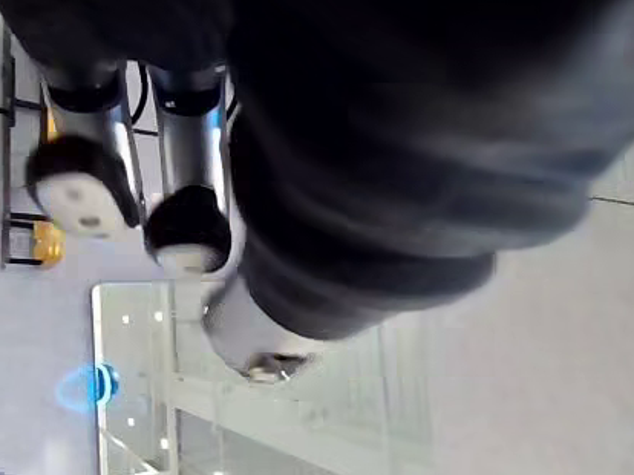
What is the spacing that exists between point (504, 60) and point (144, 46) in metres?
0.066

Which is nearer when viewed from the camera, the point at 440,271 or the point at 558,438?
the point at 440,271

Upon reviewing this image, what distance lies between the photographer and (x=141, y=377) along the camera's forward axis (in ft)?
1.807

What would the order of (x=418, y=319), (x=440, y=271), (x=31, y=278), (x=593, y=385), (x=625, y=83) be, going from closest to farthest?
(x=625, y=83), (x=440, y=271), (x=31, y=278), (x=418, y=319), (x=593, y=385)

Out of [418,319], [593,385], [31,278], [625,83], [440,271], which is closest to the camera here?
[625,83]

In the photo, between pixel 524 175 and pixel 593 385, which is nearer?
pixel 524 175

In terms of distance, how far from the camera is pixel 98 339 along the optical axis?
52.7 cm

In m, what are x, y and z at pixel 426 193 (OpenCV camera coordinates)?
(0.020, -0.008, 0.089)

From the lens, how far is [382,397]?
0.821 meters

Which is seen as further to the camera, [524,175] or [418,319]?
[418,319]

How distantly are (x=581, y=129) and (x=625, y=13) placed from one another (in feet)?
0.070

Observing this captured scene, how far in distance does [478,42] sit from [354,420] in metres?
0.827

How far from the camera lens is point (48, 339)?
1.609 feet

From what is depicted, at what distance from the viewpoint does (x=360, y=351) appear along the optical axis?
2.701 ft

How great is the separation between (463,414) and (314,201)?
2.863ft

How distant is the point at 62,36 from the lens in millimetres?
90

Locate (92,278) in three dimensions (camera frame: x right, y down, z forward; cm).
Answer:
(-27.3, 5.0, 53.3)

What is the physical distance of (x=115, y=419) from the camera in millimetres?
526

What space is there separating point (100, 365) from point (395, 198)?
1.770ft

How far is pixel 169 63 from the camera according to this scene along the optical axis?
9.8 cm

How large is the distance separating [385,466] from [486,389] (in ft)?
0.808

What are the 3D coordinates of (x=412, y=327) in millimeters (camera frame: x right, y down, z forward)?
(168, 162, 836)

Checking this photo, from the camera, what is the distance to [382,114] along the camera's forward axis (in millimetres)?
81
